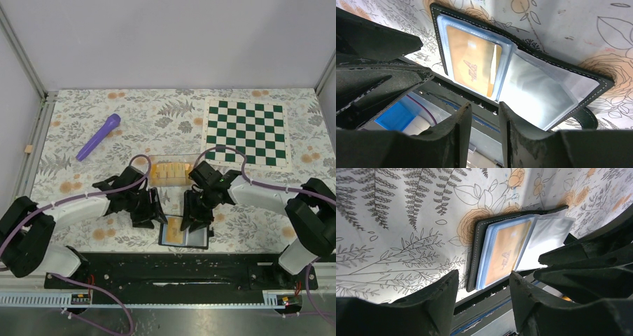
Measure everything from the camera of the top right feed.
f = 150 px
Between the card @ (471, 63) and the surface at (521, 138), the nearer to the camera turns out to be the surface at (521, 138).
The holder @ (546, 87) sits 12.8 cm from the camera.
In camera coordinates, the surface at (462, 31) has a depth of 13.0 cm.
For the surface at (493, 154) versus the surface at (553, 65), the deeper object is the surface at (493, 154).
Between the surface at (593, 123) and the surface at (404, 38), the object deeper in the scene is the surface at (404, 38).
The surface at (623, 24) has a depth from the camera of 7.9 cm.
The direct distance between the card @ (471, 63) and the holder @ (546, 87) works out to 7.7 cm.
